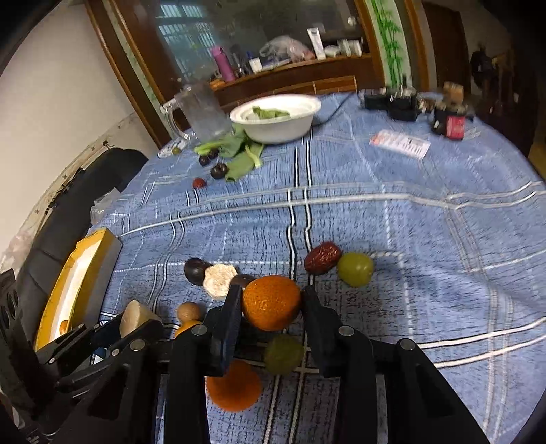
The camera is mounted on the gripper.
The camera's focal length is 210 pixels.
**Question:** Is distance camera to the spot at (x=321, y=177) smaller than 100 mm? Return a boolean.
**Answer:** false

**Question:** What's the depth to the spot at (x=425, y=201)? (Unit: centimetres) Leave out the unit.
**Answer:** 15.5

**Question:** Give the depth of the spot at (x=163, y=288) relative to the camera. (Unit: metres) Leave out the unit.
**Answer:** 0.198

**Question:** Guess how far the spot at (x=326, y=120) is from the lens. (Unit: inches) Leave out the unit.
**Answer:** 13.3

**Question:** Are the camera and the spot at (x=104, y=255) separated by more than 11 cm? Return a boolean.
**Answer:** true

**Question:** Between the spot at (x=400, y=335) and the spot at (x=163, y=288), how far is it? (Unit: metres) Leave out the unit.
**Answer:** 0.218

